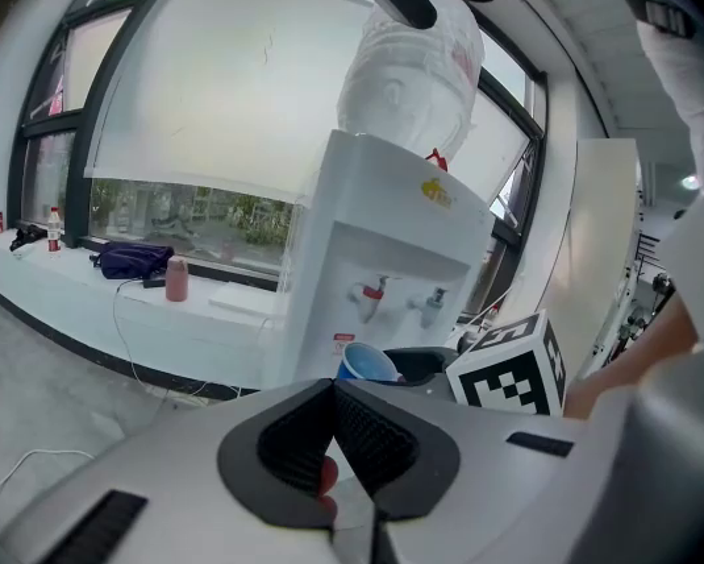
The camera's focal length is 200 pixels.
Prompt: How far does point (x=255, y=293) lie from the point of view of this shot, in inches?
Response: It's about 29.0 inches away.

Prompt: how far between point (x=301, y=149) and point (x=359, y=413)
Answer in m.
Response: Just about 0.909 metres.

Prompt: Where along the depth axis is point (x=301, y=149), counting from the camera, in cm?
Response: 72.0 centimetres.

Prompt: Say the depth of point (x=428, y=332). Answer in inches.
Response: 13.5 inches, roughly.

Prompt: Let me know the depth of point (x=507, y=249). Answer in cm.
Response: Somewhere near 120.2 centimetres.

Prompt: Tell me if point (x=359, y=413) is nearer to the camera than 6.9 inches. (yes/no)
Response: yes

